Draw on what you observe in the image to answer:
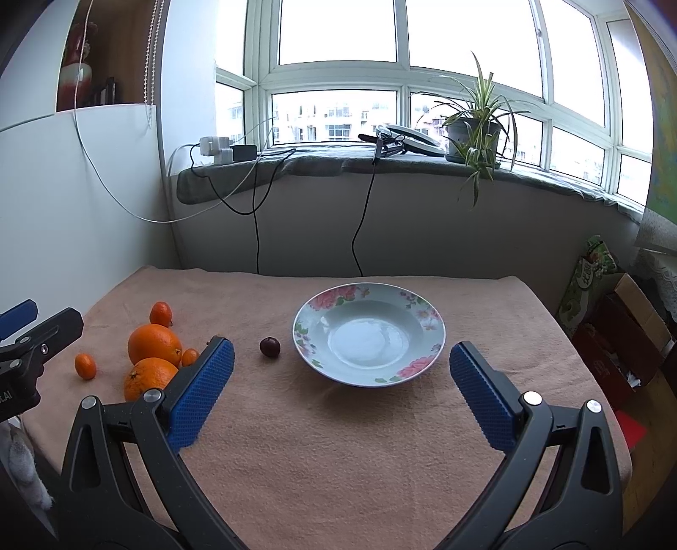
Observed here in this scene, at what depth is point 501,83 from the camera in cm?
95.7

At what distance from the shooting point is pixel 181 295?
0.401 meters

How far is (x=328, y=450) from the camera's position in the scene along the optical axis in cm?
18.7

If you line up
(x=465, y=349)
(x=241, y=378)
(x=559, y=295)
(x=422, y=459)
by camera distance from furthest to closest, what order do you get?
(x=559, y=295), (x=241, y=378), (x=422, y=459), (x=465, y=349)

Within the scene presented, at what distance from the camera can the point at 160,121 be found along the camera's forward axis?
0.469 meters

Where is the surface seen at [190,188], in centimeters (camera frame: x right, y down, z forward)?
(-36.7, -19.1, 54.2)

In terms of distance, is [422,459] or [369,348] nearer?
[422,459]

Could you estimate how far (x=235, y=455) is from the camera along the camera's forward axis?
174mm

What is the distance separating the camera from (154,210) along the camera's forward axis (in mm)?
526

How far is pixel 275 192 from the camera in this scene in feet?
1.753

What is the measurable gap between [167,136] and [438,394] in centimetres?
78.1

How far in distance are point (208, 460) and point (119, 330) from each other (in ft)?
0.950

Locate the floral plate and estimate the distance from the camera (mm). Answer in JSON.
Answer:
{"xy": [311, 313], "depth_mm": 328}

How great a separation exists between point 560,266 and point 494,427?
0.795 m

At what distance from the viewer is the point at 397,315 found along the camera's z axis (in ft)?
1.115

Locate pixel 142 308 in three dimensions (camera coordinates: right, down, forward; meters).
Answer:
(-0.351, 0.074, 0.362)

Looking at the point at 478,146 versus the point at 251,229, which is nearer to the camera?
the point at 478,146

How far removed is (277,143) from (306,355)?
4.132 feet
